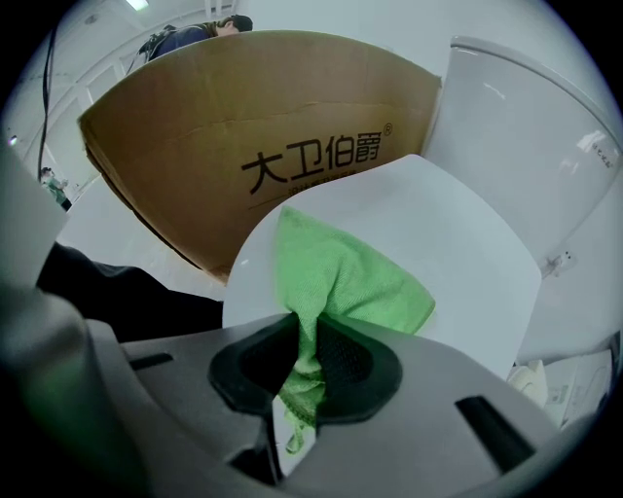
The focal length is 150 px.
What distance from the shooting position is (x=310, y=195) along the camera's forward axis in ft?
0.654

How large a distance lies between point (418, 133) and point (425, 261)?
466 mm

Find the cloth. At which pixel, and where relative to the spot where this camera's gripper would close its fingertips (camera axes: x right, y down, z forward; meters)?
(336, 283), offset (0.027, -0.022, 0.007)

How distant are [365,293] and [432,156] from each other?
348mm

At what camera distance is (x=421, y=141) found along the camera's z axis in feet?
1.192

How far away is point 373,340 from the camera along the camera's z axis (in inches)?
2.52

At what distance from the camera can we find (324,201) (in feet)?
0.626

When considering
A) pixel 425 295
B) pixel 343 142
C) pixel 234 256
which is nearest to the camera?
pixel 425 295

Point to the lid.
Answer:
(458, 254)

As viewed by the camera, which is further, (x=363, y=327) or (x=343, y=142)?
(x=343, y=142)

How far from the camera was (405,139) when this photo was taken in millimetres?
332

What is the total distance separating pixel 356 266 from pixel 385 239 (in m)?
0.060

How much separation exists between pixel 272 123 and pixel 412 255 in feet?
0.902

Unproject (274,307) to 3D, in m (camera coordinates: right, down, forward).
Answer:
(-0.032, 0.055, 0.119)

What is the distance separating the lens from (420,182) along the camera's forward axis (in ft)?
0.654

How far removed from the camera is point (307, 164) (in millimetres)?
277

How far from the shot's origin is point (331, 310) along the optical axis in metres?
0.107

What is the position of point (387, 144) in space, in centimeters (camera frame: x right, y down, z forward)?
(20.5, -26.8, 32.2)
